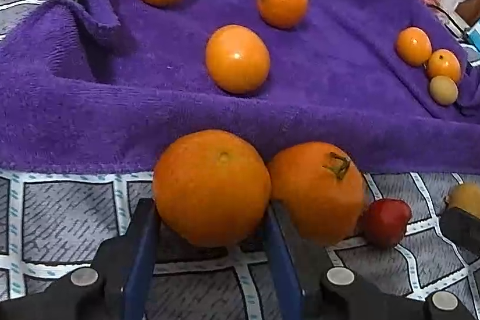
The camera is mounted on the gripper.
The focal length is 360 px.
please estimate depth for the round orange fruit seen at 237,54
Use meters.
0.168 m
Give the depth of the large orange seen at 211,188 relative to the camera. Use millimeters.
103 mm
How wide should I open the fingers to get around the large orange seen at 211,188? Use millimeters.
38 mm
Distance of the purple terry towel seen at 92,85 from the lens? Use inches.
4.7 in
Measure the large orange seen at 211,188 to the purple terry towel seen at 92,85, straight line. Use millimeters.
54 mm
